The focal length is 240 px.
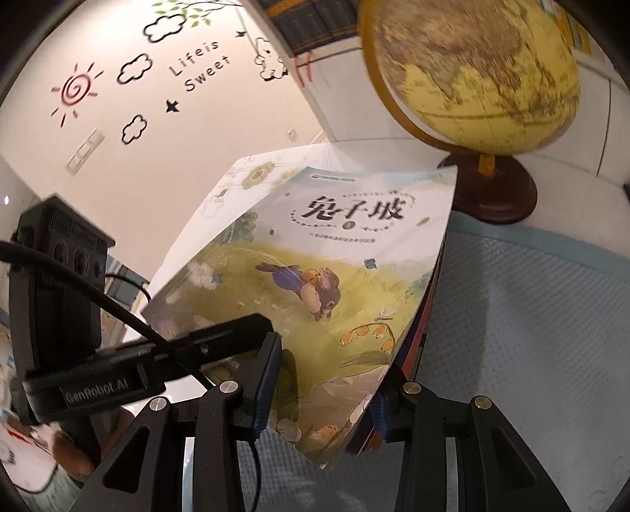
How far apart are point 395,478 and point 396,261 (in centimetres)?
16.2

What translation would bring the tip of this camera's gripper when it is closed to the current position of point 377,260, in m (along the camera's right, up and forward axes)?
(0.036, 0.047, 0.017)

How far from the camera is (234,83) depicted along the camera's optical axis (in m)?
1.08

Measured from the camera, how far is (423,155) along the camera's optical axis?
0.962ft

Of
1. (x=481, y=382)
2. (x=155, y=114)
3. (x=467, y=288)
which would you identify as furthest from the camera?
(x=155, y=114)

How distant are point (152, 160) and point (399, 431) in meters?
1.40

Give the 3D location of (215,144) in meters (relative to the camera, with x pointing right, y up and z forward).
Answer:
(-0.578, 0.758, 1.150)

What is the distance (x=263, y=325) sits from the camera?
12.3cm

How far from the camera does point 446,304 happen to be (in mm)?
181

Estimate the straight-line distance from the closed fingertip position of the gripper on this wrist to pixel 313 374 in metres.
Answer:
0.02

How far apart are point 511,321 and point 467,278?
5.6 cm

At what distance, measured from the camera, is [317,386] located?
110 millimetres

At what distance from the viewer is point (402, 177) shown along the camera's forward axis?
19.4cm

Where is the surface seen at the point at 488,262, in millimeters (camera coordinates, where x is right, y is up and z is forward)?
(153, 14, 178)

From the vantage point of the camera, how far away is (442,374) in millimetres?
156

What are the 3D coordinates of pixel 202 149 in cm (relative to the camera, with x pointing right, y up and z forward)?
(-63.4, 71.2, 111.0)

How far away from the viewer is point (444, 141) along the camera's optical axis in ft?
0.58

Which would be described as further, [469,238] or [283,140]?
[283,140]

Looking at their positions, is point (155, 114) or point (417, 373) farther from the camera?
point (155, 114)

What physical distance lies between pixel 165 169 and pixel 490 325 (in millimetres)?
1401

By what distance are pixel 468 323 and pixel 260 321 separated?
6.18 inches

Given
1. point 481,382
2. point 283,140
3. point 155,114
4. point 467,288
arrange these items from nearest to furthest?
point 481,382 < point 467,288 < point 155,114 < point 283,140

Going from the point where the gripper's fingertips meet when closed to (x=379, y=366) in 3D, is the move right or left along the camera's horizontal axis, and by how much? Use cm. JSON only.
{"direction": "right", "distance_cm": 2.8}

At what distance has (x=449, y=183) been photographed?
0.539ft

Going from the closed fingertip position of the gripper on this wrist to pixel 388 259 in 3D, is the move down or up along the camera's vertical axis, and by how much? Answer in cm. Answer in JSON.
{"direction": "up", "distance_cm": 4.8}

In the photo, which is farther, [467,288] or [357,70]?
[357,70]

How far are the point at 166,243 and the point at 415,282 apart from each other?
135.1cm
